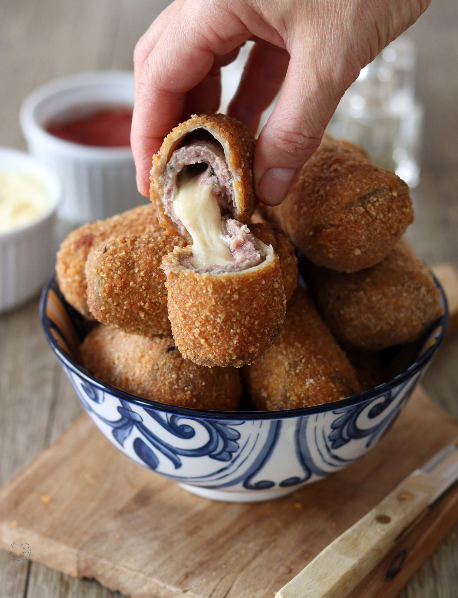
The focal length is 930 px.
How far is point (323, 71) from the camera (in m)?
0.323
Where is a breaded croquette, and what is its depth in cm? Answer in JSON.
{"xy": [221, 246], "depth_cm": 34.1}
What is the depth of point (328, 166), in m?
0.382
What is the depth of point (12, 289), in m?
0.546
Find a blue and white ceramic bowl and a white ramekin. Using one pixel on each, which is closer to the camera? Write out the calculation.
Blue and white ceramic bowl: at (238, 433), depth ≈ 34.4 cm
White ramekin: at (78, 161), depth ≈ 61.8 cm
Depths: 34.4 < 61.8
Closer to the camera: blue and white ceramic bowl
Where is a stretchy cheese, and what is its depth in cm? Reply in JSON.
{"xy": [202, 222], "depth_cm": 34.4}
